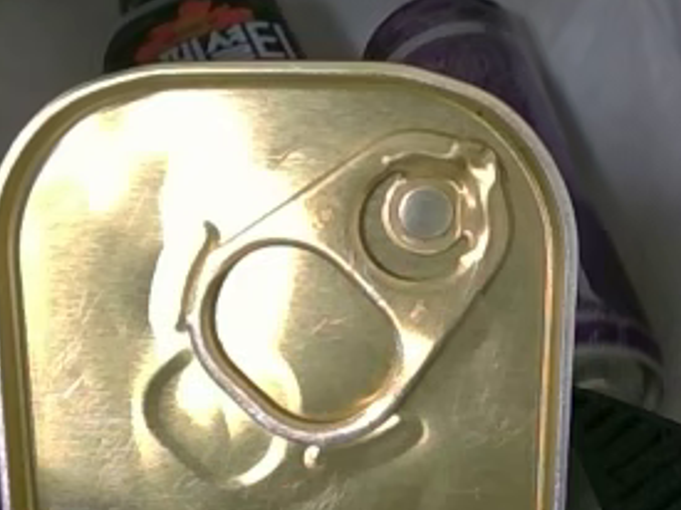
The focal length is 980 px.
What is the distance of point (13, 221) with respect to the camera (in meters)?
0.091

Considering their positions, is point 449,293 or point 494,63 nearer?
point 449,293

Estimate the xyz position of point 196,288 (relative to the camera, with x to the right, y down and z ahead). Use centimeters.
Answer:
(-1.3, 0.3, 9.1)

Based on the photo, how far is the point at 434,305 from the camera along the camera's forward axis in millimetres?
90

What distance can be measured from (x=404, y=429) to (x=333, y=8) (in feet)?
1.074

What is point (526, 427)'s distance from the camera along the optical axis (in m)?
0.090

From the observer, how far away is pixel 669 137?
33.7 centimetres

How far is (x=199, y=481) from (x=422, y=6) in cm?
26.3

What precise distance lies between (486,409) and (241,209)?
0.029 meters

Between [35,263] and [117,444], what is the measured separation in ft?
0.061

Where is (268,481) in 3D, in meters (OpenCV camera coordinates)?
(-0.007, 0.022, 0.091)

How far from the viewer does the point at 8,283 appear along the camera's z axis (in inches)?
3.59

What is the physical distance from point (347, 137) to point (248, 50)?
9.31 inches

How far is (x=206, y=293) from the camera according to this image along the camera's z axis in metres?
0.091

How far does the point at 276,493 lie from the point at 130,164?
0.034 m

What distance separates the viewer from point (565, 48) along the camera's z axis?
369 millimetres

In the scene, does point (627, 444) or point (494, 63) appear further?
point (494, 63)

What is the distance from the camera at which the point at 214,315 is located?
0.091m

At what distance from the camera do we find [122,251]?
0.299 ft

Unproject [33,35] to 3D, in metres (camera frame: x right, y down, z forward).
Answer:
(-0.123, -0.087, 0.403)
